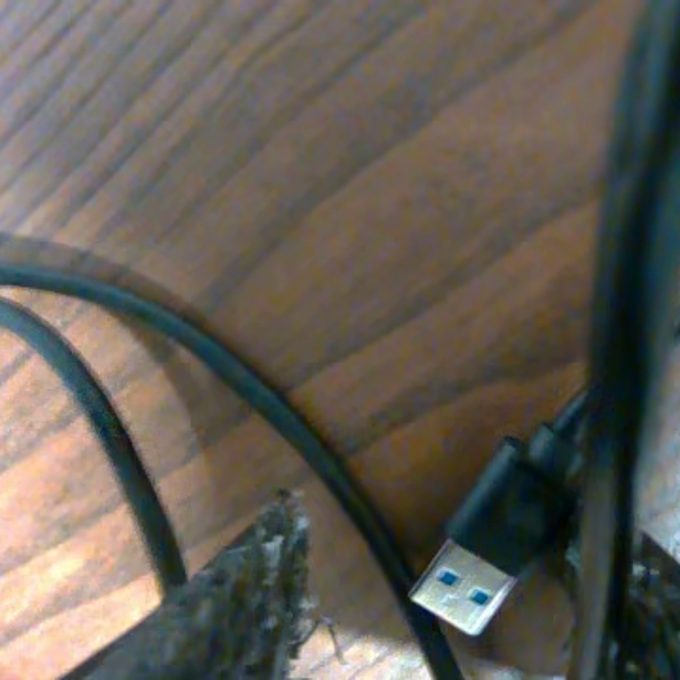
In the real world, the longest dimension of the black USB plug is about three centimetres.
